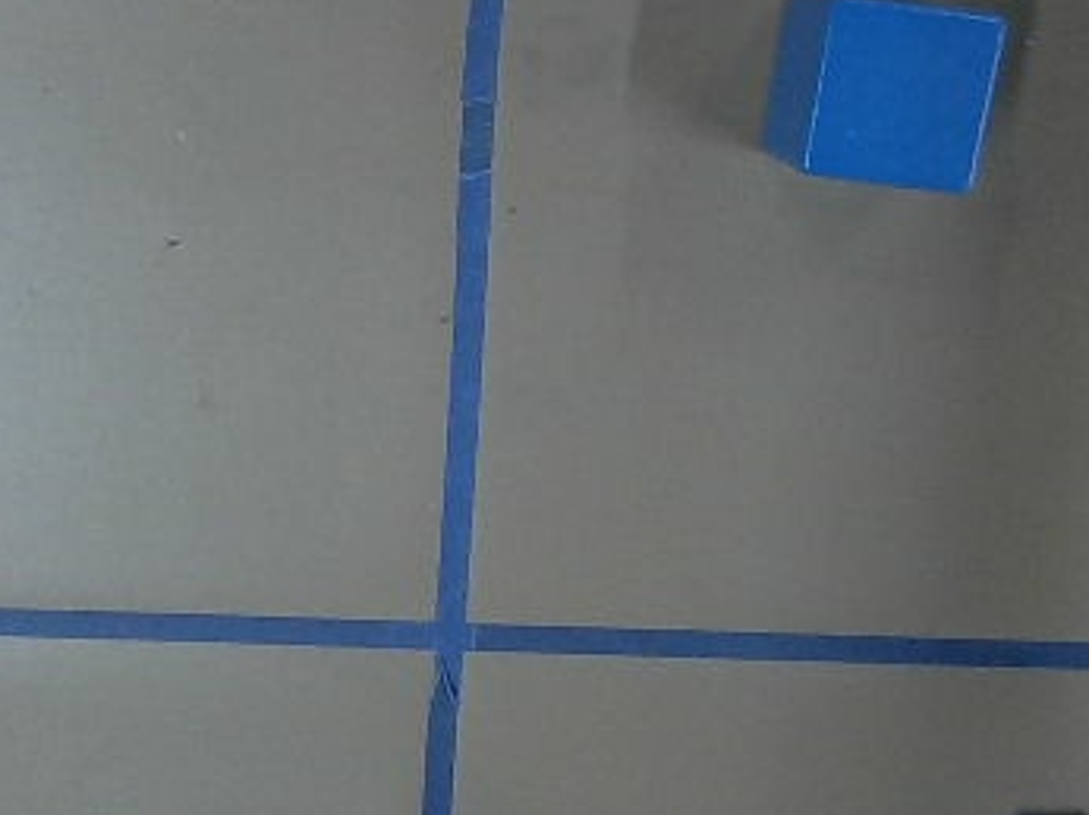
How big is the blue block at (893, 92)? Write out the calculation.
Physical size ~ 6.1 cm
Edge pixels: (776, 74), (991, 107)
Size in pixels = sqrt((991 - 776)**2 + (107 - 74)**2) = 218 px
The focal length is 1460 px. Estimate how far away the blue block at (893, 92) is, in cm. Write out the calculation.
Depth = focal length * physical size / size in pixels = 1460 * 6.1 / 218 = 40.9 cm
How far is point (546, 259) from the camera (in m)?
0.462
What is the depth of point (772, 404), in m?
0.475
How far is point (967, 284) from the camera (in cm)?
46.8
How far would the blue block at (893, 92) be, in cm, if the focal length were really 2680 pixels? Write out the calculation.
Depth = focal length * physical size / size in pixels = 2680 * 6.1 / 218 = 75.0 cm
